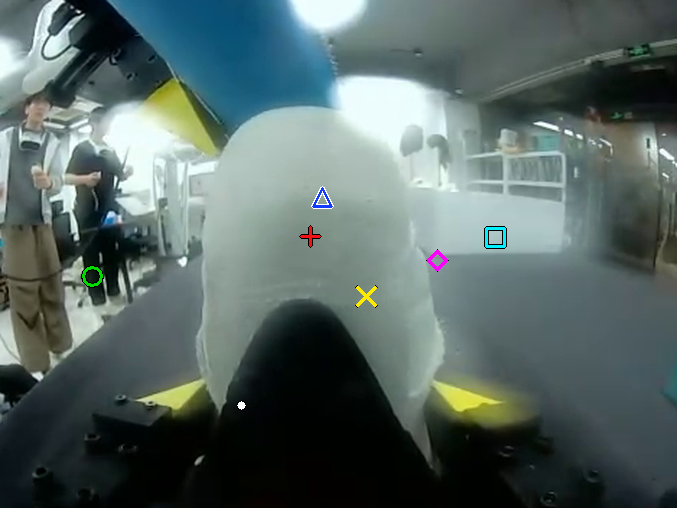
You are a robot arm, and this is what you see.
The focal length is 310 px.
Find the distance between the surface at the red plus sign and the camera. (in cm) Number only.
7.0
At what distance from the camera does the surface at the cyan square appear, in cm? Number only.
45.6
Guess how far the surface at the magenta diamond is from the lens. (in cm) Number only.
42.1
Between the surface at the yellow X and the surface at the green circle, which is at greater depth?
surface at the green circle
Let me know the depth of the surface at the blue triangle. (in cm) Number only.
7.0
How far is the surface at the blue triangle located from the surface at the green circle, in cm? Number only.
274.6
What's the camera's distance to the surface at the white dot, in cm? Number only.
6.4
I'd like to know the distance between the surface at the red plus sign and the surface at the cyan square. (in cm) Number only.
47.0
